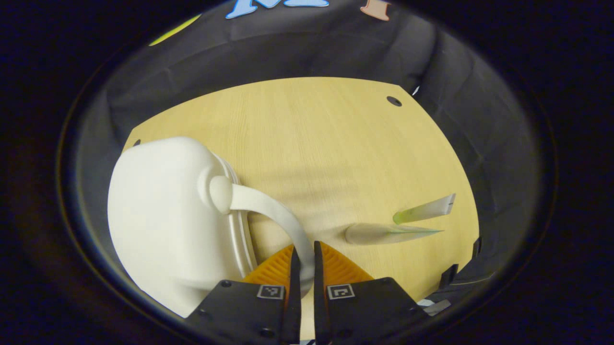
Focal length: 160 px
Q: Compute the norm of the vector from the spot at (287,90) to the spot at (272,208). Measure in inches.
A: 19 inches
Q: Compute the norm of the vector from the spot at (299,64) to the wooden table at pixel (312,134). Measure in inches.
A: 21 inches
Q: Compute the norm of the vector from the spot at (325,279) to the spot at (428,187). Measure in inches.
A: 15 inches
